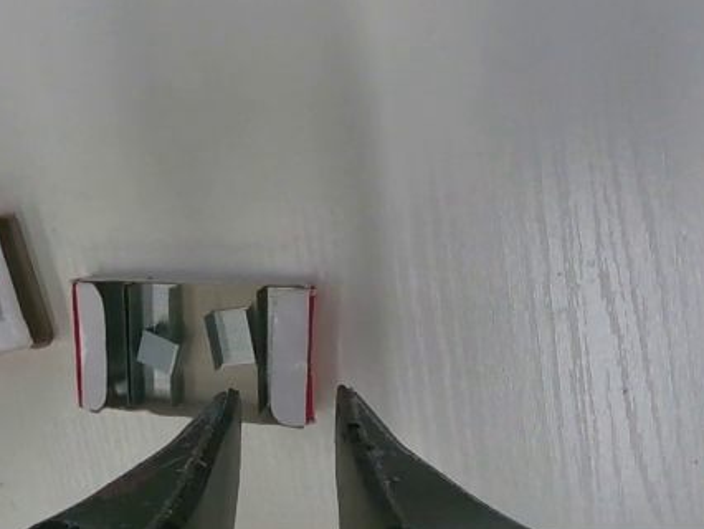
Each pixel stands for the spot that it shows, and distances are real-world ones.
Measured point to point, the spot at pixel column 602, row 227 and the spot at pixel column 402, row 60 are 0.07 m apart.
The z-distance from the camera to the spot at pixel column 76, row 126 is 0.18 m.
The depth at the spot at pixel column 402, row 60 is 0.17 m.
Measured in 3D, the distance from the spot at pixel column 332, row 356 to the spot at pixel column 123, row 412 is 0.07 m.
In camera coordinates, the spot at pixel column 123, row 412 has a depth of 0.19 m.
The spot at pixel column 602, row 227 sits 0.17 m from the camera.
